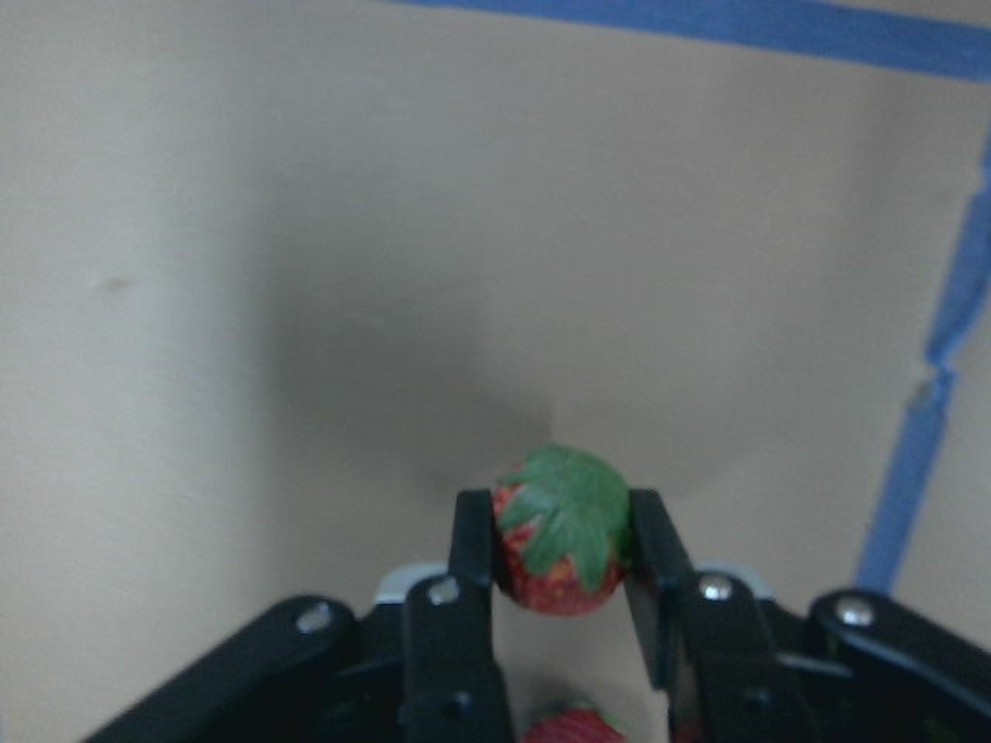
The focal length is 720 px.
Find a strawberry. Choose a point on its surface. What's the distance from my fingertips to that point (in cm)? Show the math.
Where the fingertips would meet: pixel (560, 544), depth ≈ 15.9 cm
Strawberry: pixel (562, 503), depth ≈ 14.0 cm
Forward = object depth − fingertip depth = 14.0 − 15.9 = -1.9 cm
Right of the fingertips ≈ -0.1 cm
Down from the fingertips ≈ -1.3 cm
Total distance = √(forward² + right² + down²) = √((-1.9)² + (-0.1)² + (-1.3)²) = 2.3 cm
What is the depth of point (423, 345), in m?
0.156
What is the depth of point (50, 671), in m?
0.190
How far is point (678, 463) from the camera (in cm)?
16.1
